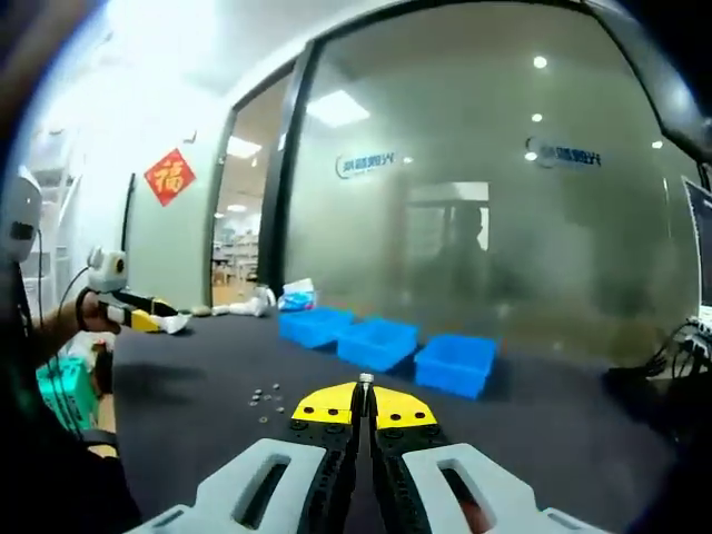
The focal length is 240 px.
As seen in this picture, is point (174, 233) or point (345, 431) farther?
point (174, 233)

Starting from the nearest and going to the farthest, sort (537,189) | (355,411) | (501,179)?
1. (355,411)
2. (537,189)
3. (501,179)

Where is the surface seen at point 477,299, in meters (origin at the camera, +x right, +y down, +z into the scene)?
(0.291, 0.066, 0.570)

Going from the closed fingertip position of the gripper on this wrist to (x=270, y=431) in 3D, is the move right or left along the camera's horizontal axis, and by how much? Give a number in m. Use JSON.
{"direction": "left", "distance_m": 0.121}

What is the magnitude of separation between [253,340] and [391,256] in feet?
1.489

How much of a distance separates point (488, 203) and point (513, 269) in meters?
0.185

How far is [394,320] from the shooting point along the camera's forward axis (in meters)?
0.711

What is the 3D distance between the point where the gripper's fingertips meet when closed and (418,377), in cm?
25.6

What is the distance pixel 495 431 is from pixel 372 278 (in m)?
0.584

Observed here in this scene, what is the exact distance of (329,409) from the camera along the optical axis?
0.078m

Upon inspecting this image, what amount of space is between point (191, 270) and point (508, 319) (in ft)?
6.280

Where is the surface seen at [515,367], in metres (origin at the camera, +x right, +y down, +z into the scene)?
(0.308, 0.192, 0.391)

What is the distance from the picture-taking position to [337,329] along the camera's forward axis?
546mm

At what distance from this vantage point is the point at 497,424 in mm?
226

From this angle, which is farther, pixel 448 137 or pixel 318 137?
pixel 318 137

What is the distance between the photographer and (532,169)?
46.2 cm

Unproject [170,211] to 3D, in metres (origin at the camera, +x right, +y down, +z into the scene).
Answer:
(-1.423, -0.457, 1.225)

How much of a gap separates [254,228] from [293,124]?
0.711 metres

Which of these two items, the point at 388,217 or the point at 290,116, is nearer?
the point at 388,217

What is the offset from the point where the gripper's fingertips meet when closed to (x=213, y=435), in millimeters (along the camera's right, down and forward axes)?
(-181, 122, 45)

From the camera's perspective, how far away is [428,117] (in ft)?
2.002

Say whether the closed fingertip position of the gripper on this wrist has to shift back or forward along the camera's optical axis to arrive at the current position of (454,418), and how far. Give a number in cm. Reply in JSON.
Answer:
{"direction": "forward", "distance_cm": 12.6}

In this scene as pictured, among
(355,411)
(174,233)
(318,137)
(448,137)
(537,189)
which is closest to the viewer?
(355,411)

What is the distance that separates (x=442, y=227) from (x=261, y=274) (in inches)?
30.88

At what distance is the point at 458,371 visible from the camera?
1.011 feet

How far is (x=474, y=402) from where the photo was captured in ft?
0.948

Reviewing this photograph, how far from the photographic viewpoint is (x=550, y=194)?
0.442 meters
